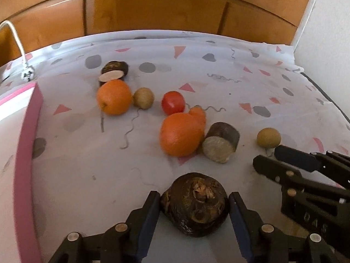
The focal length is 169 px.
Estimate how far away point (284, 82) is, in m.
0.36
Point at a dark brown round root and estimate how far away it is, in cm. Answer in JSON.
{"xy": [195, 205], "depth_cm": 10.2}
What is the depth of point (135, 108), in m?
0.19
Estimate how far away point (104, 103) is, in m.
0.16
